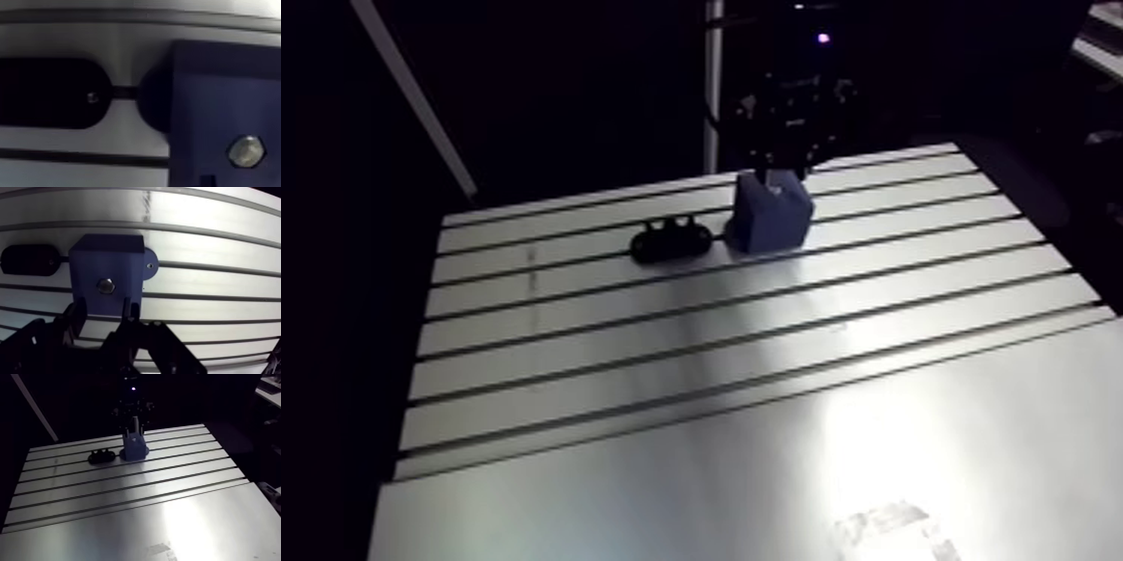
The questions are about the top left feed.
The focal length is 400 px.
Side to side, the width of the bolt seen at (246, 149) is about 18 millimeters.
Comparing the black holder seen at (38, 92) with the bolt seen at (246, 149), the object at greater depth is the black holder.
